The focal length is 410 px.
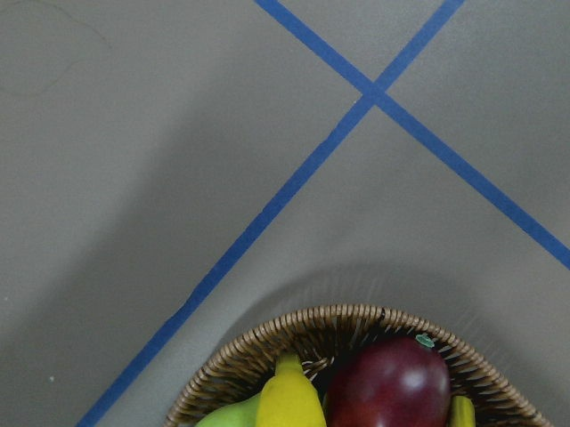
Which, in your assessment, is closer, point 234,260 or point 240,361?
point 240,361

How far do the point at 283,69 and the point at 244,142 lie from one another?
0.180 feet

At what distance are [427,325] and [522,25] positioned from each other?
203 mm

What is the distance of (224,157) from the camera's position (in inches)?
10.85

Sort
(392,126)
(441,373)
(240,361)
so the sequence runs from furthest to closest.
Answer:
1. (392,126)
2. (240,361)
3. (441,373)

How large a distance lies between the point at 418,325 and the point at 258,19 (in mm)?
217

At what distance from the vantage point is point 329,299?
0.276 meters

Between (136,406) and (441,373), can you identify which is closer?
(441,373)

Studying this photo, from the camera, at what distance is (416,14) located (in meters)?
0.269

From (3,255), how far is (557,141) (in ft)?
1.251

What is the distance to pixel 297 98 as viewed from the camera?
27.3 cm

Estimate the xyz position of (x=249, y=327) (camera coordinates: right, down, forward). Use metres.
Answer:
(-0.024, 0.078, 0.278)

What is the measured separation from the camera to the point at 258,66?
273 mm

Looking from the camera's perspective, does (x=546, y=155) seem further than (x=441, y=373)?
Yes

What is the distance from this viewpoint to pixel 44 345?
0.283 meters

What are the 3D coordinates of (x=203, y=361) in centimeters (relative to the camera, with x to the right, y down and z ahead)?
(-5.6, 10.2, 28.0)

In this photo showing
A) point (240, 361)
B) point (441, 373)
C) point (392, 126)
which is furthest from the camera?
point (392, 126)

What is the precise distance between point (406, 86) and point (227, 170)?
0.131 metres

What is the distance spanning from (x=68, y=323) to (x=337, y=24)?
0.893 feet

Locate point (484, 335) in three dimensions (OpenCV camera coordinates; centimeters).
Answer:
(13.3, 8.3, 27.4)

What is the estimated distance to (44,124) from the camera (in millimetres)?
279

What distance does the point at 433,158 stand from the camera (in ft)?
0.891

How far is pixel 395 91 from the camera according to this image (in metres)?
0.271
